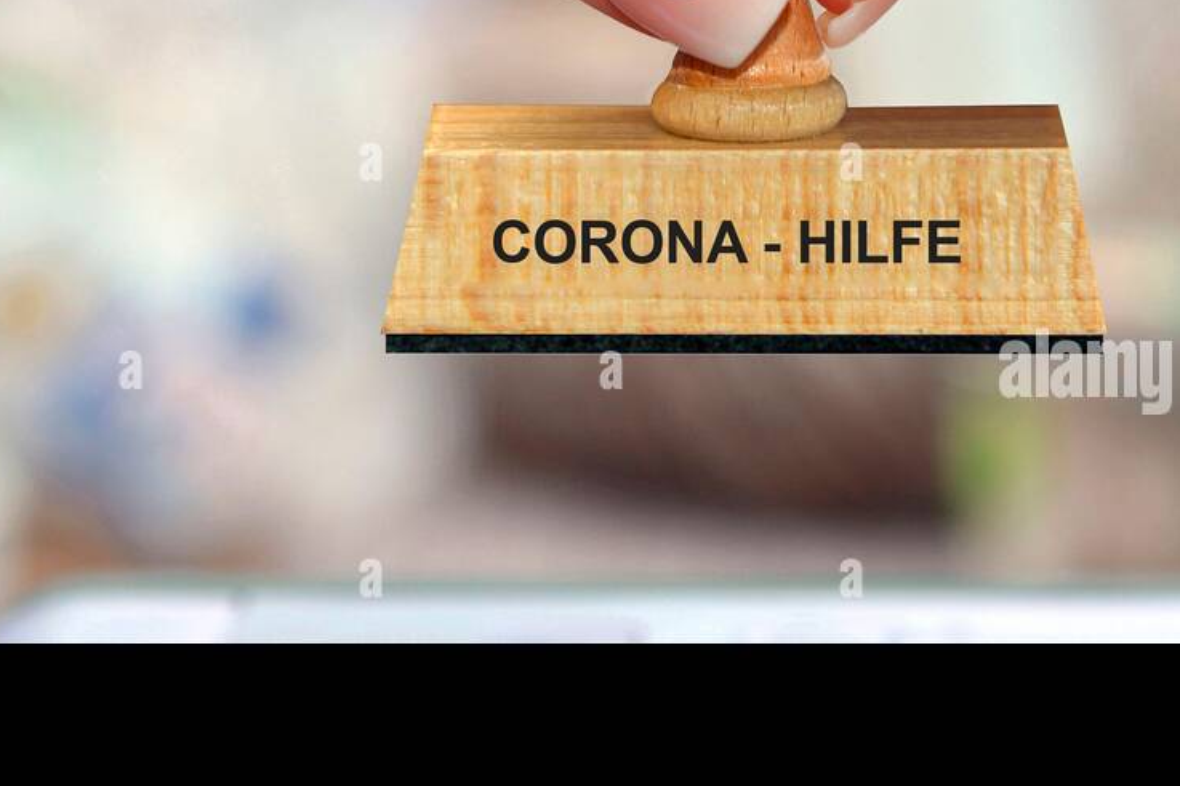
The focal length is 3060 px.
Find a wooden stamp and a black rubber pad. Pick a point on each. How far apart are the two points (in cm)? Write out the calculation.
Wooden stamp: at (770, 125), depth ≈ 28.4 cm
Black rubber pad: at (722, 341), depth ≈ 27.5 cm
Gap in the image plane ≈ 2.0 cm
Depth gap = 28.4 - 27.5 = 0.9 cm
Total distance = √(gap in the image plane² + depth gap²) = √(2.0² + 0.9²) = 2.2 cm
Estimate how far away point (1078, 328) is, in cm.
27.2
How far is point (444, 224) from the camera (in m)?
0.278
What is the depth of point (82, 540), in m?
0.419
